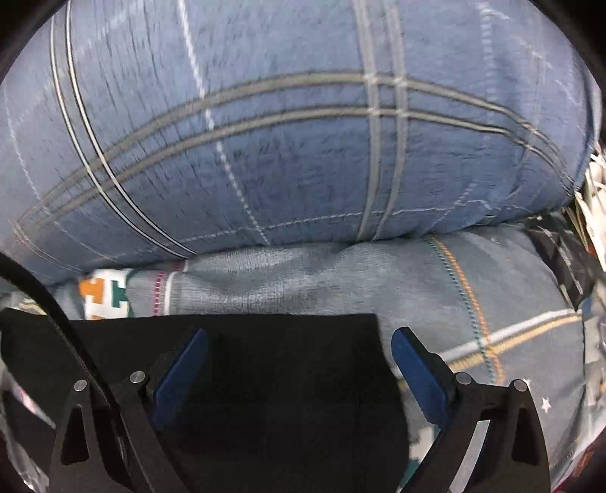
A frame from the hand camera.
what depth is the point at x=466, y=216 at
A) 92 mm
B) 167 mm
B
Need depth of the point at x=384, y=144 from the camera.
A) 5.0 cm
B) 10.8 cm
B
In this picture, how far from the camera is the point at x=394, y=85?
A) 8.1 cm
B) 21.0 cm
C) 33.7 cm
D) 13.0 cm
A
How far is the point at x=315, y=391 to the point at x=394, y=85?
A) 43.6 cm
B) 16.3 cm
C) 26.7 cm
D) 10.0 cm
B
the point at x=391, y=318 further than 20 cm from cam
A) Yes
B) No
B
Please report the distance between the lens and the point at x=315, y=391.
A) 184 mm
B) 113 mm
B
